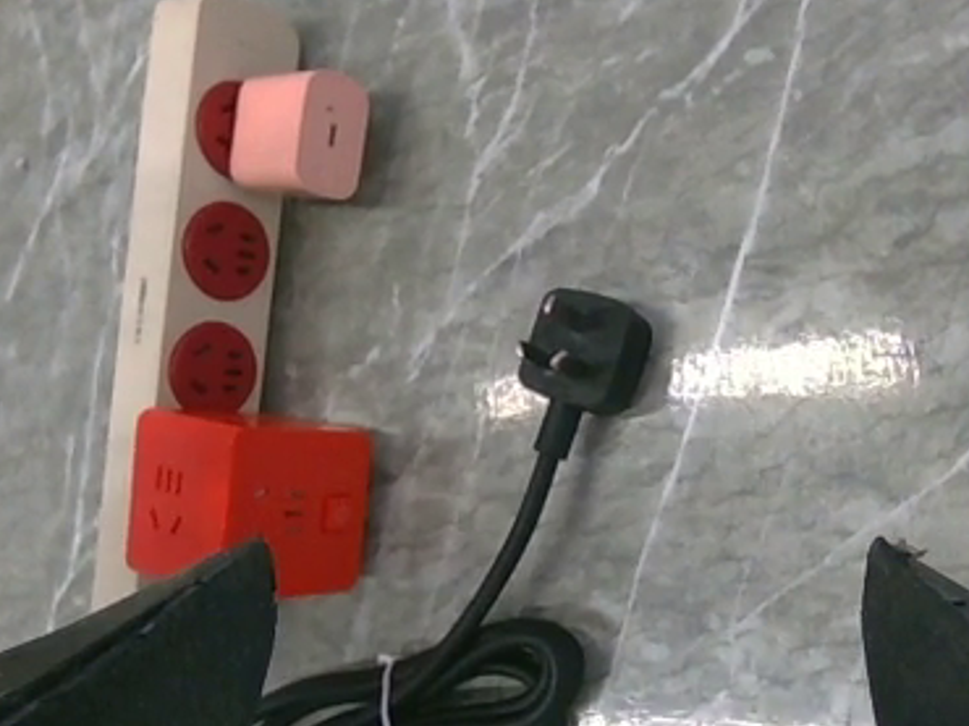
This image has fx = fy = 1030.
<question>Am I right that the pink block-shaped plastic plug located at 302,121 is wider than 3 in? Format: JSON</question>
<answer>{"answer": false}</answer>
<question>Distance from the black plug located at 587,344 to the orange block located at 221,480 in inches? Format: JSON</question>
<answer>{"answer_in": 5.0}</answer>
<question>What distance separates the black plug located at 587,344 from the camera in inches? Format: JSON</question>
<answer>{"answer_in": 12.4}</answer>
